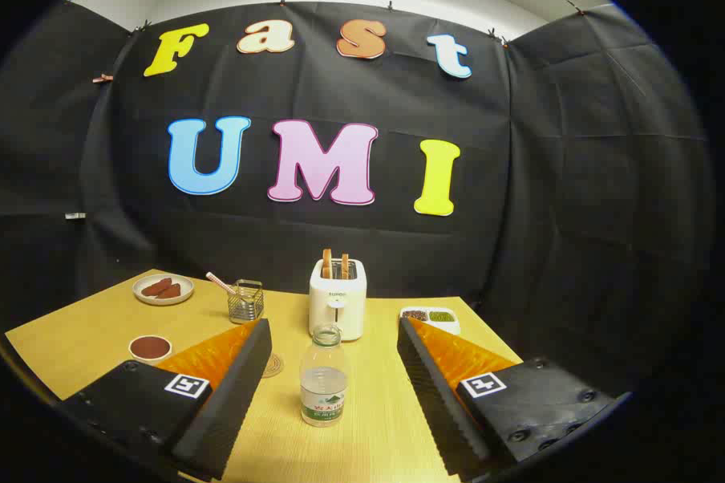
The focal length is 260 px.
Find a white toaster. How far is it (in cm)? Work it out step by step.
Location: (336, 296)
Endpoints: (309, 298), (364, 299)
Apparent size = √((364 − 309)² + (299 − 298)²) = 55 px
True size ≈ 11.5 cm
Distance = focal length × true size / apparent size = 260 × 11.5 / 55 = 54.4 cm
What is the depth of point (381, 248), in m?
0.87
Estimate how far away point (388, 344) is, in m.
0.52
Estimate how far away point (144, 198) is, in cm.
84.2
